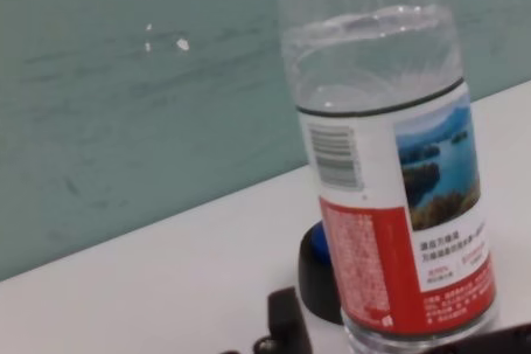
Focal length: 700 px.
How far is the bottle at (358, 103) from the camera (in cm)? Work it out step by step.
Actual size ~ 6.0 cm
Edges: (298, 117), (463, 79)
Apparent size = sqrt((463 - 298)**2 + (117 - 79)**2) = 169 px
Depth = focal length * actual size / apparent size = 700 * 6.0 / 169 = 24.9 cm
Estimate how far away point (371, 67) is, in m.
0.237
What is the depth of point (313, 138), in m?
0.257
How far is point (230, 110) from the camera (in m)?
0.551
